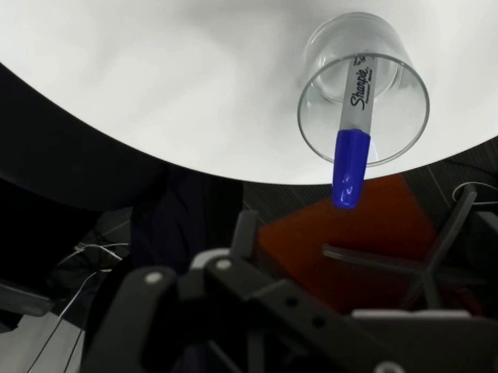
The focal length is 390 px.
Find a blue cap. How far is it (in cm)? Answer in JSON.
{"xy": [353, 140], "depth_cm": 25.6}
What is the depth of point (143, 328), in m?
0.09
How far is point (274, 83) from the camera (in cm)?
33.4
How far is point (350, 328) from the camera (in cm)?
8.1
